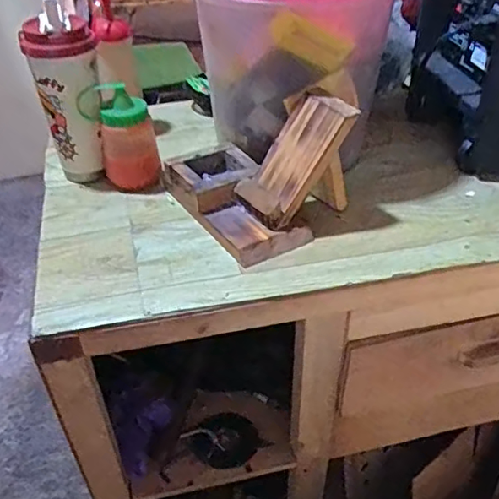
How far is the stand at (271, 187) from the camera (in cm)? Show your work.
Endpoints: (167, 190), (356, 91)
Actual size ≈ 25.7 cm
Apparent size = sqrt((356 - 167)^2 + (190 - 91)^2) = 213 px
Focal length ≈ 550 px
Depth = focal length * actual size / apparent size = 550 * 25.7 / 213 = 66.4 cm
